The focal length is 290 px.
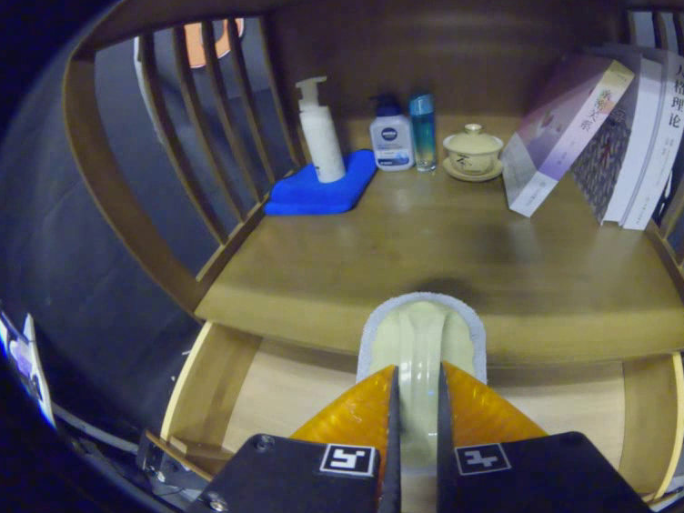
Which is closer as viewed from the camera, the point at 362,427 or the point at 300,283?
the point at 362,427

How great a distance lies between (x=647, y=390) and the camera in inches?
5.44

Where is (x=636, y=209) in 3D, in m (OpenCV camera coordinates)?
(0.324, -0.062, 0.199)

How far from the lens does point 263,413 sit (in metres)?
0.320

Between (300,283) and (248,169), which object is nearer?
(300,283)

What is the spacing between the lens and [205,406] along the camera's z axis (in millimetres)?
284

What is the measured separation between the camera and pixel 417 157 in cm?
40.5

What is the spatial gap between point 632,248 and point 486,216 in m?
0.184

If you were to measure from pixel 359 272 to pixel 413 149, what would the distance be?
245 millimetres

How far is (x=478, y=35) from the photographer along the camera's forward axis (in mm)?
242

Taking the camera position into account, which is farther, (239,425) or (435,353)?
(239,425)

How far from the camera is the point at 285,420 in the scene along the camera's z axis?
12.10 inches

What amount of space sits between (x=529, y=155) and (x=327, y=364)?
0.383m

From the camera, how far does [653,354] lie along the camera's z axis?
0.120 meters

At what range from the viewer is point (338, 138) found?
46.1 cm

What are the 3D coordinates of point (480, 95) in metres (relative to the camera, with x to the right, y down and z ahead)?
(0.176, -0.261, 0.316)

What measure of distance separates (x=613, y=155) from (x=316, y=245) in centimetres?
36.3

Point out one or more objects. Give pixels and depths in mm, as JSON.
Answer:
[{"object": "saucer", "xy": [463, 176], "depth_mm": 356}, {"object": "wooden countertop", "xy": [459, 256], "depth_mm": 271}, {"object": "open drawer", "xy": [268, 392], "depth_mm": 341}, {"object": "white pump bottle", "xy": [318, 133], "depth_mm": 381}, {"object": "small white bottle", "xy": [390, 137], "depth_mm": 389}]
